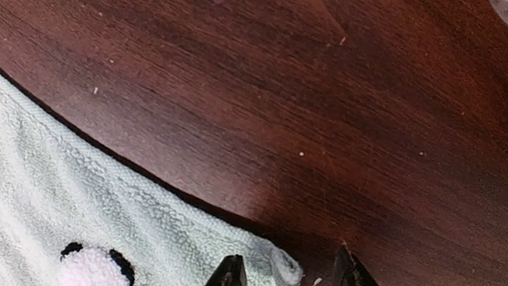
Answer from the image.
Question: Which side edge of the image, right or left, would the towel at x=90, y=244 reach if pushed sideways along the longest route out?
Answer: Right

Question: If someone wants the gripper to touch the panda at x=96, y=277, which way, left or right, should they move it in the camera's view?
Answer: Left

